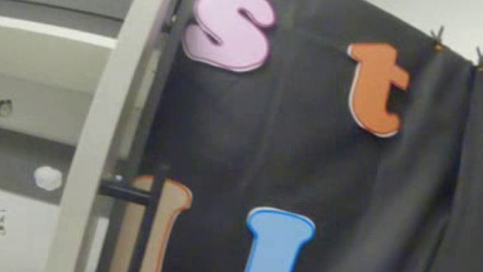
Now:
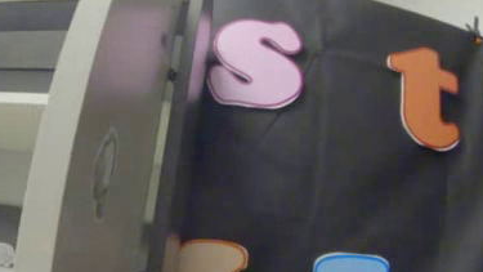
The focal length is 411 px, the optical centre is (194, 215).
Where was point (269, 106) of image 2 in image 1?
[234, 68]
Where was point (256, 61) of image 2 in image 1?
[230, 27]
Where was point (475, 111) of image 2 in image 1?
[419, 108]
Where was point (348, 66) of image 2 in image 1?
[312, 46]
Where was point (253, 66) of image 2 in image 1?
[226, 31]
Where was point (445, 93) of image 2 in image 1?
[394, 87]
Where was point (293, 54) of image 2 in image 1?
[264, 27]
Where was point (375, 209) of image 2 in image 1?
[310, 176]
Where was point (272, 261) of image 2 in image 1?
[212, 205]
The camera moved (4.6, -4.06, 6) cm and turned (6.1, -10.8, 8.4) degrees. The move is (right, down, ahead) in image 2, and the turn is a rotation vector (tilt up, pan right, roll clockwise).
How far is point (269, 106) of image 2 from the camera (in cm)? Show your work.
In image 1: (234, 68)
Lens distortion: too large to triangulate
Depth by eye: about 74.1 cm
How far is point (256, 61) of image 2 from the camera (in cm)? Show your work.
In image 1: (230, 27)
Lens distortion: too large to triangulate
Depth by eye: about 74.6 cm
